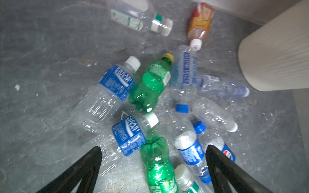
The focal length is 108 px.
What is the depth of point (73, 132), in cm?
22.4
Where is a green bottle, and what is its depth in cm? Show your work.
Location: (151, 87)
Opposite edges: (142, 76), (165, 88)
Size in the image = sqrt((165 - 142)^2 + (88 - 76)^2) = 26 px
True size ≈ 5.6 cm
Distance from the camera = focal length * true size / size in the image = 108 * 5.6 / 26 = 23.3 cm
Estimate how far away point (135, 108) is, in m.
0.269
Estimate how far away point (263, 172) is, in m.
0.367
